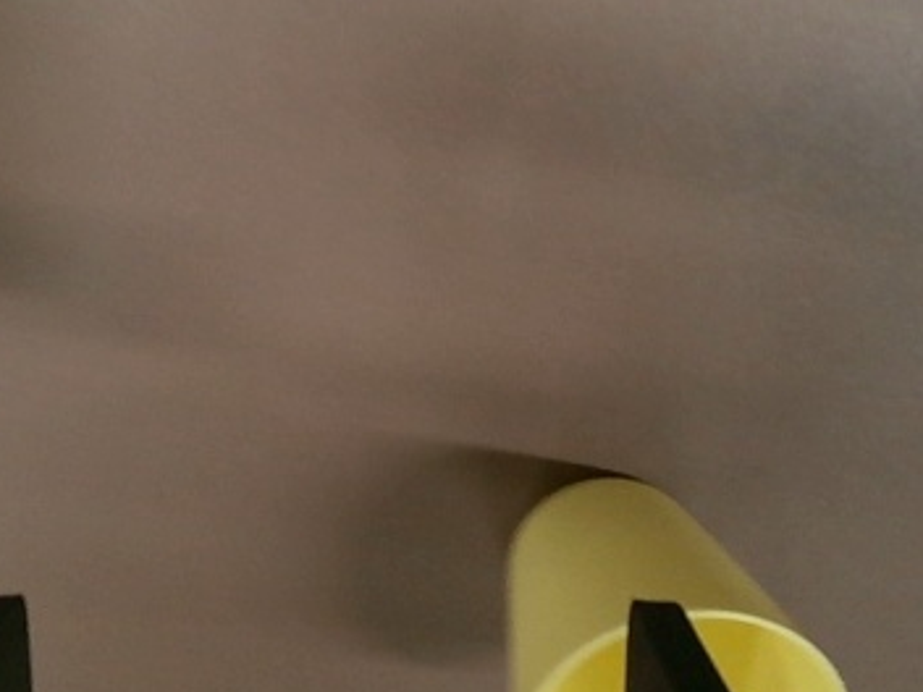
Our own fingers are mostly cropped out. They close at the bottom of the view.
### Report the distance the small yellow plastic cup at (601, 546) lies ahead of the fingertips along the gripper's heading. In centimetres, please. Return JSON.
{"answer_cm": 10.1}

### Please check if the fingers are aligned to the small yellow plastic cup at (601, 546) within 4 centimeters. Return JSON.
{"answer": false}

